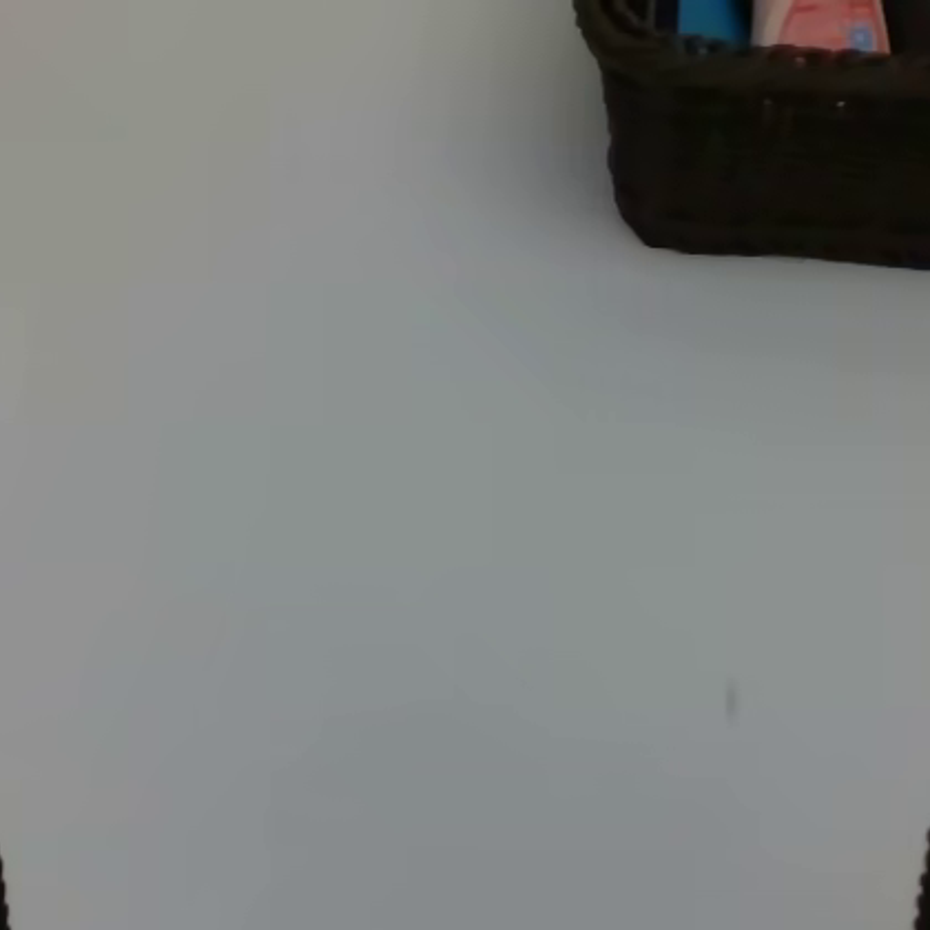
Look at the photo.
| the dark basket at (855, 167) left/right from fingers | 15 centimetres to the right |
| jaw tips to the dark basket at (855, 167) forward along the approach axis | 37 centimetres |
